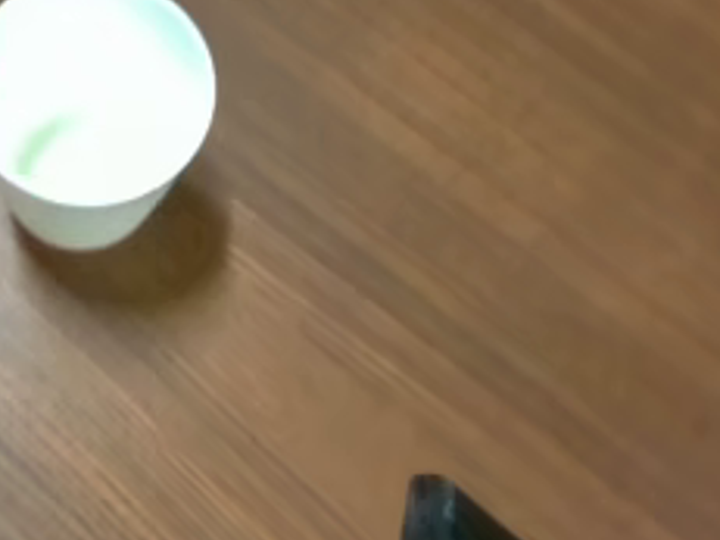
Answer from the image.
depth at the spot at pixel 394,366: 15 in
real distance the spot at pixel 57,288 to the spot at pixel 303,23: 6 in
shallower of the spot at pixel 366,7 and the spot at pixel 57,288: the spot at pixel 57,288
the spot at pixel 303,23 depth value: 17 in
